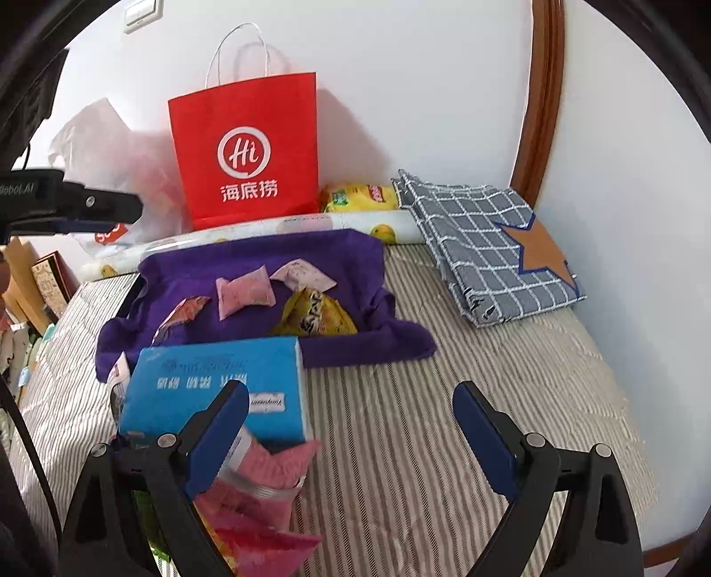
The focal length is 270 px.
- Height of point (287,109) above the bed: 22 centimetres.
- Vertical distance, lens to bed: 22 centimetres.
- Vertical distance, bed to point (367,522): 0 centimetres.
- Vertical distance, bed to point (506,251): 4 centimetres.
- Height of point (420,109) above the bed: 22 centimetres.
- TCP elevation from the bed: 11 centimetres.
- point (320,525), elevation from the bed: 0 centimetres.
